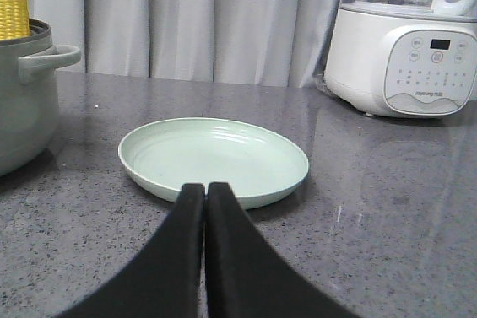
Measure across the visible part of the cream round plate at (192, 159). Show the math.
Real size ≈ 19.0 cm
Edges: (118, 152), (307, 171)
Apparent size = √((307 − 118)² + (171 − 152)²) = 190 px
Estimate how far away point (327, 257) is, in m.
0.33
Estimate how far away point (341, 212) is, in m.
0.40
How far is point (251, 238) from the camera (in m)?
0.09
